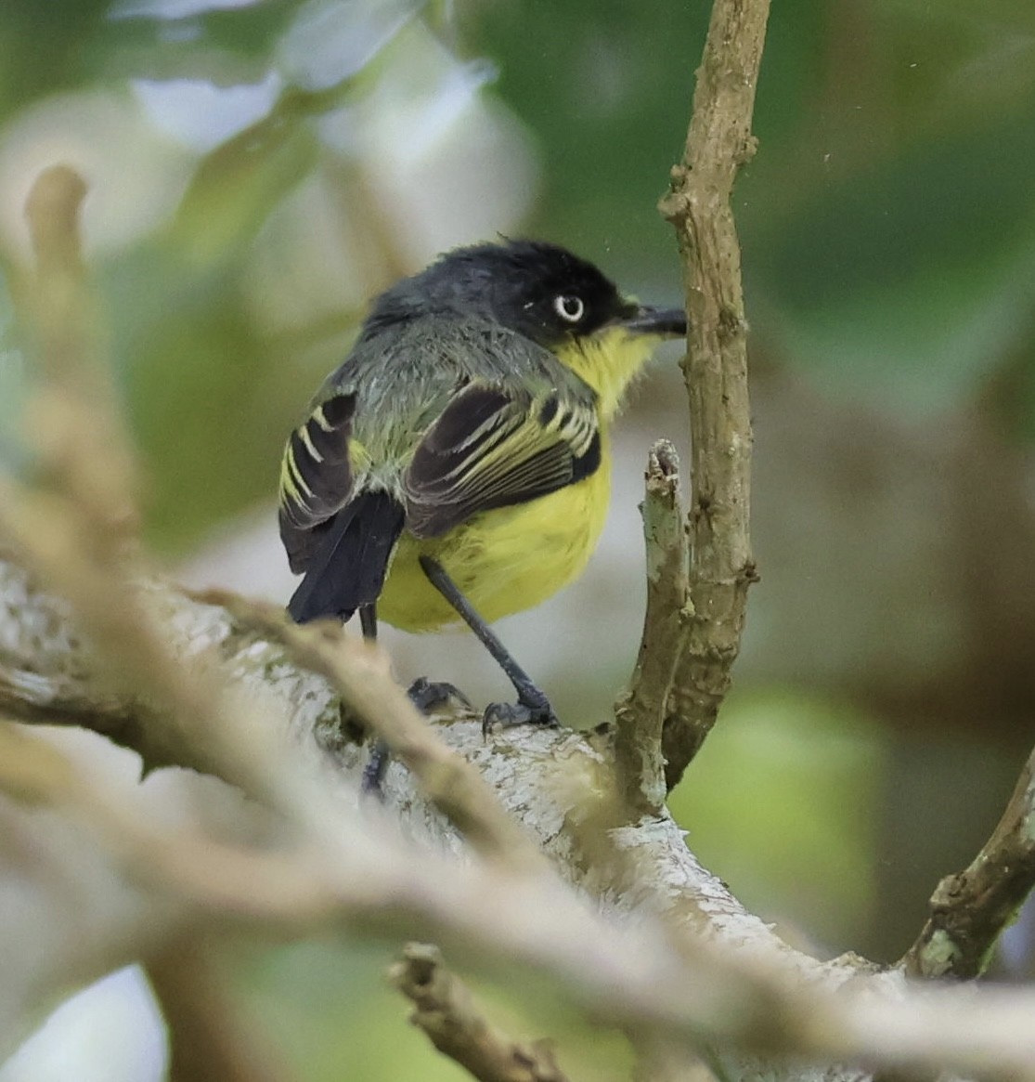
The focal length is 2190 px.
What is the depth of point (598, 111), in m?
0.403
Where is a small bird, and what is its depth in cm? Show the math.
Pixel: (465, 448)
Edge pixels: (365, 633), (569, 254)
Size in the image = √((569 − 365)² + (633 − 254)²) = 430 px
Physical size ≈ 7.4 cm
Depth = focal length × physical size ÷ size in the image = 2190 × 7.4 ÷ 430 = 37.7 cm
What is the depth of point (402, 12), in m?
0.429
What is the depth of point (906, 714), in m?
0.406
